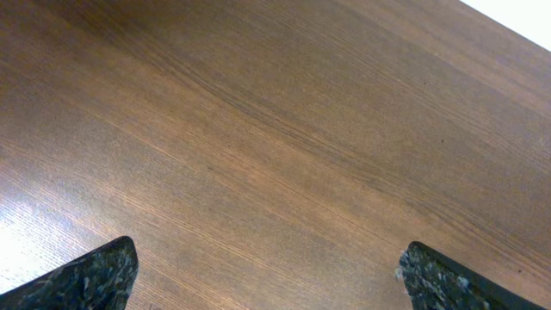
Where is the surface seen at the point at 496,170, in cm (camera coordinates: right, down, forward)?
(36.3, 2.4, 45.6)

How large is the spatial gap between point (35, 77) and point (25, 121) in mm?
65

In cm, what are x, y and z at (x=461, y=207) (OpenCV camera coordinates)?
(28.7, 8.0, 43.0)

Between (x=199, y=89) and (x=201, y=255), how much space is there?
0.232 meters

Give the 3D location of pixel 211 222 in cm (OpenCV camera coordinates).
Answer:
(-8.6, 8.9, 36.9)

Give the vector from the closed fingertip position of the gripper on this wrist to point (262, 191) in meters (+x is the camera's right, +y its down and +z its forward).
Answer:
(-0.019, 0.016, 0.293)

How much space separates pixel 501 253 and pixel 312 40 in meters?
0.444

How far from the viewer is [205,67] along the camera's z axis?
0.419m

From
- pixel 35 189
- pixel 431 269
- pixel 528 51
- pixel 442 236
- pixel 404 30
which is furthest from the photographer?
pixel 528 51

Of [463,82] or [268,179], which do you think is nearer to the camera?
[268,179]

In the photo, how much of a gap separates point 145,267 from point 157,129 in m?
0.180

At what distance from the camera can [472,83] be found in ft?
1.611

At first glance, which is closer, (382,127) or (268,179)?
(268,179)

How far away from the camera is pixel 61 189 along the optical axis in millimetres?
351

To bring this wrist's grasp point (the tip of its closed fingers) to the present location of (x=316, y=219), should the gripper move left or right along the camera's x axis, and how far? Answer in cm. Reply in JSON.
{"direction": "right", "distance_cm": 5.7}

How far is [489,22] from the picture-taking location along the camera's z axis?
0.532 m

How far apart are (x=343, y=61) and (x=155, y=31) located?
11.78 inches

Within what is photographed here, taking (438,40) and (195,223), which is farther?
(438,40)

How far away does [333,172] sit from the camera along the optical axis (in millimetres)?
411

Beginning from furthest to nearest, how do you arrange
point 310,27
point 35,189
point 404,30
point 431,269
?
point 404,30, point 310,27, point 35,189, point 431,269

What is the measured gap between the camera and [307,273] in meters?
0.373

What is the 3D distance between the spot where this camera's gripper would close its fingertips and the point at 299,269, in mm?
303

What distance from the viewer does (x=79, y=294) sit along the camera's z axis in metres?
0.066

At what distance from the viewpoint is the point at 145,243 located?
351 millimetres

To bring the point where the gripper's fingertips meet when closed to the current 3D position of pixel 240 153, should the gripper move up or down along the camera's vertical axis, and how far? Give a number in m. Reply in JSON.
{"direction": "up", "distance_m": 0.036}

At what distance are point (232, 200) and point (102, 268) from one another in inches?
12.09

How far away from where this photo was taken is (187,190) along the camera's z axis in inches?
14.71
